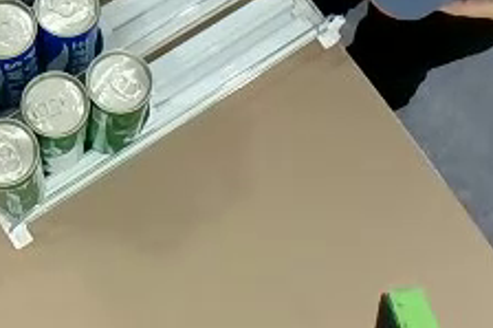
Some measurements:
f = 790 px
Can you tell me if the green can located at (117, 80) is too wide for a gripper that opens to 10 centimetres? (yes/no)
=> no
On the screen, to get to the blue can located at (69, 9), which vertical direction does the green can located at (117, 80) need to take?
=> up
